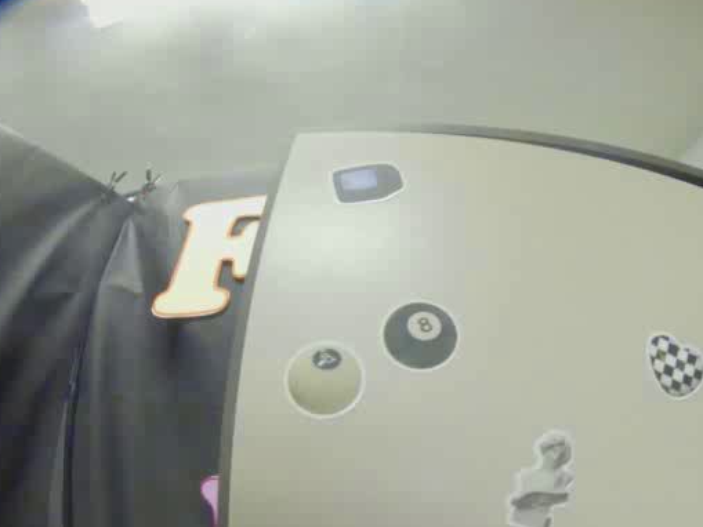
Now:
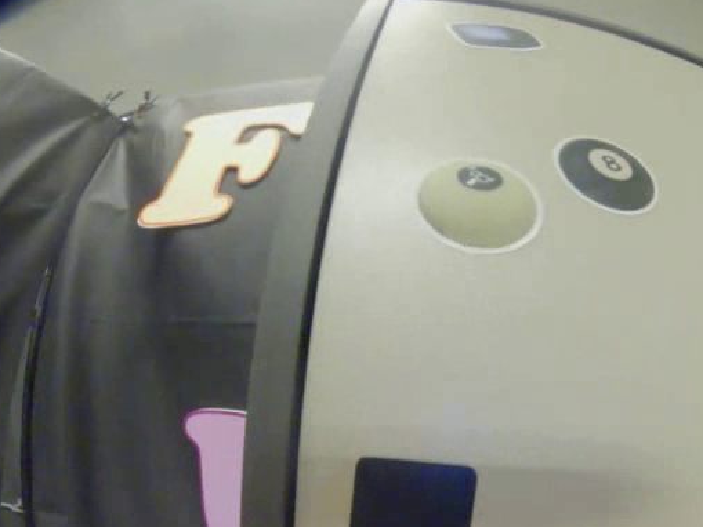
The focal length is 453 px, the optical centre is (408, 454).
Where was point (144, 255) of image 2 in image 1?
[160, 340]
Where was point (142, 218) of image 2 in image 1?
[155, 308]
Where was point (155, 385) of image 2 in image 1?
[174, 454]
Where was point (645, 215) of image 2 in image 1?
[445, 369]
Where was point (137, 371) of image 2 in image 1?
[160, 442]
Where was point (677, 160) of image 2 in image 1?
[487, 308]
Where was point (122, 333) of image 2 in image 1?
[145, 408]
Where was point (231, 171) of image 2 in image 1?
[226, 265]
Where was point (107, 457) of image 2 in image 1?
[136, 511]
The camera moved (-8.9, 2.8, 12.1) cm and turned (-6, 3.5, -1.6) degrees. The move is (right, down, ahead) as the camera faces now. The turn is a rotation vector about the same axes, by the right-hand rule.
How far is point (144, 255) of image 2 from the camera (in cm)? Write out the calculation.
Match in image 1: (160, 340)
Lens distortion: too large to triangulate
Depth by eye: about 57.6 cm
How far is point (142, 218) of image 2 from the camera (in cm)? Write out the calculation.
Match in image 1: (155, 308)
Lens distortion: too large to triangulate
Depth by eye: about 56.9 cm
